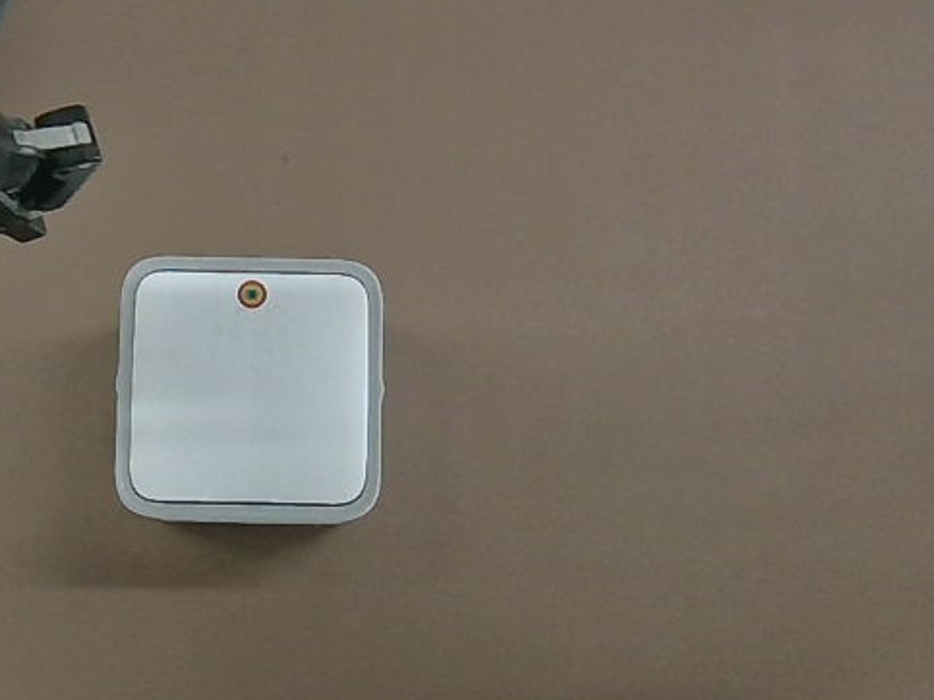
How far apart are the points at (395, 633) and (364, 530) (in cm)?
6.9
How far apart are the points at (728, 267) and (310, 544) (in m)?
0.34
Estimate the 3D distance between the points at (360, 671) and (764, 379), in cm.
33.4
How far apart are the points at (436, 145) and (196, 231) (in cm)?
17.4
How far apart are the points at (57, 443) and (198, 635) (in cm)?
15.7
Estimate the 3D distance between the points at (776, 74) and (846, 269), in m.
0.14
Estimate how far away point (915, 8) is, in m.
0.93
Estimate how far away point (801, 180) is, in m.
0.90
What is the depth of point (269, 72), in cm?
91.8
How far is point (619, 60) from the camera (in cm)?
92.3
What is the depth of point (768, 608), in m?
0.86
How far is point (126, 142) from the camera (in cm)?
90.2
